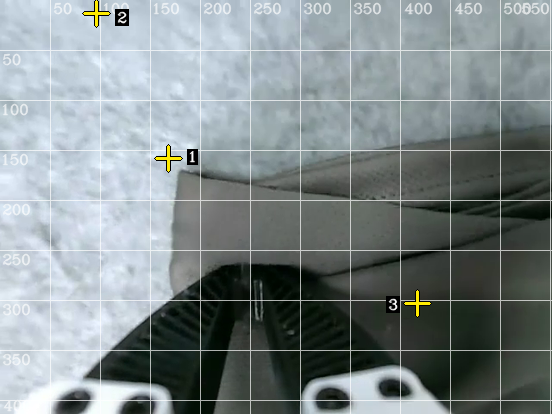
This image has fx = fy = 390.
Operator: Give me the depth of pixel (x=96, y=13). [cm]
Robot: It's 11.0 centimeters away.
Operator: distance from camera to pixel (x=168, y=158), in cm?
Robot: Roughly 12.4 centimeters.
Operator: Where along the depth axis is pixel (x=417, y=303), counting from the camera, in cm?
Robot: 13.1 centimeters, roughly.
